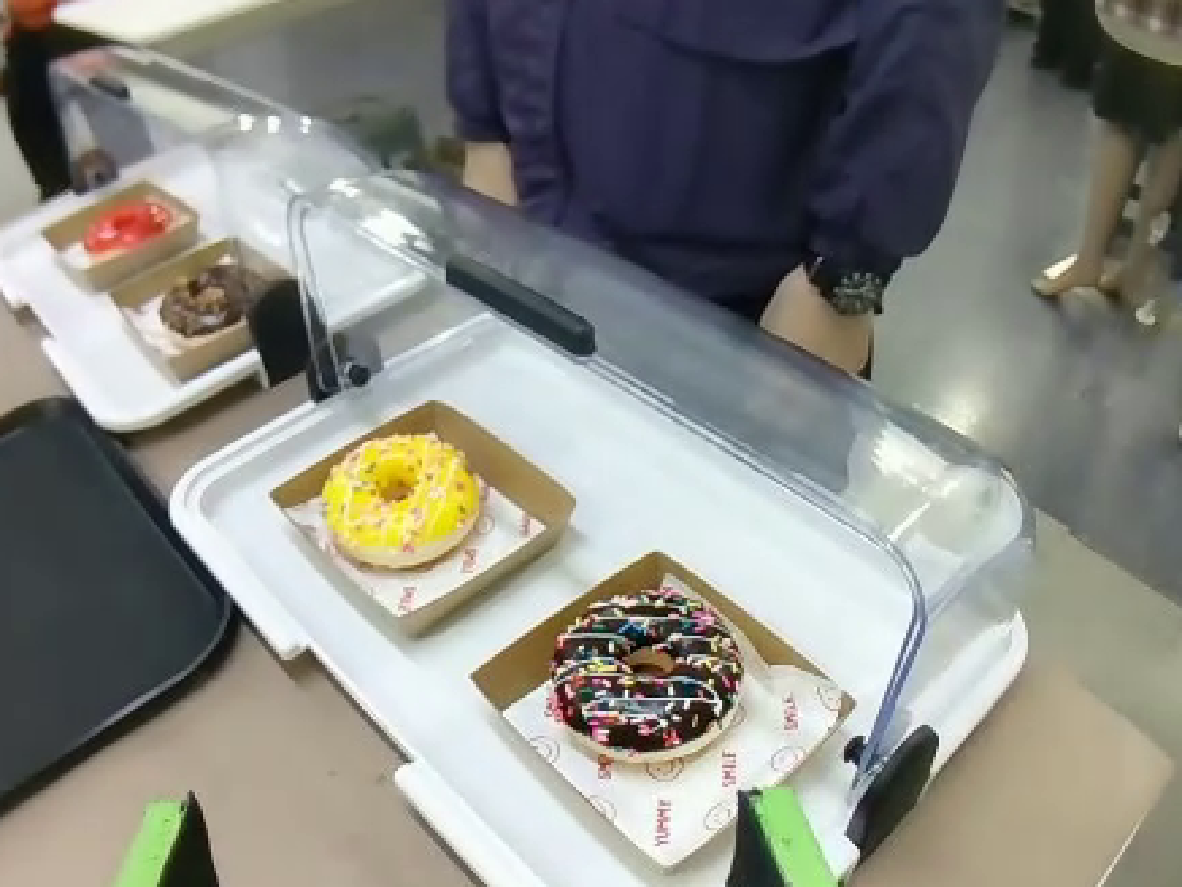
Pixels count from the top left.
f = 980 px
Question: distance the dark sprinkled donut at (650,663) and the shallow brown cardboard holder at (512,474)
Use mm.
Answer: 177

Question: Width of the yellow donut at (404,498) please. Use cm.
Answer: 9.0

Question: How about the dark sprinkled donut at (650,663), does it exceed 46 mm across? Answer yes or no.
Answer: Yes

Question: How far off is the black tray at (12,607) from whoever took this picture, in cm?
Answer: 56.9

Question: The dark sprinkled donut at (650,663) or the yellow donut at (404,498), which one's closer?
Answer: dark sprinkled donut

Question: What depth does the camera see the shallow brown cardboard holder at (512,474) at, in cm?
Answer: 59.2

